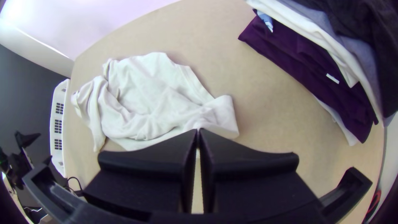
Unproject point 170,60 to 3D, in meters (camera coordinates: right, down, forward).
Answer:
(-0.060, -0.074, 0.290)

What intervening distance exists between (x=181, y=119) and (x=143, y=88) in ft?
0.41

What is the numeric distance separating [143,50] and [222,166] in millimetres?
383

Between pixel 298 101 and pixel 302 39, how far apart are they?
0.11 metres

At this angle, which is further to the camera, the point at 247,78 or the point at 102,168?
the point at 247,78

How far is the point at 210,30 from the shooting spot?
0.30m

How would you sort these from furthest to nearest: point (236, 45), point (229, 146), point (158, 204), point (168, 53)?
point (168, 53), point (236, 45), point (229, 146), point (158, 204)

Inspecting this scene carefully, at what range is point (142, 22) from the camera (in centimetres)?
39.5

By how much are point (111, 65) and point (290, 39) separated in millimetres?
428

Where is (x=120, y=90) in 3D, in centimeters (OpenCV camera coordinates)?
(-19.6, -1.1, 31.7)

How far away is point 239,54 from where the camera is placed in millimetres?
262

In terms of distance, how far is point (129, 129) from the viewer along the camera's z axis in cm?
25.6

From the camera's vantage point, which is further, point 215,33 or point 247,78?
point 215,33

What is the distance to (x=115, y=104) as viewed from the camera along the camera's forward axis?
0.988ft

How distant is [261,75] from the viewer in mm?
238

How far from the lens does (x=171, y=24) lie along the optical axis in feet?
1.13

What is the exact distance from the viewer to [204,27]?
12.09 inches
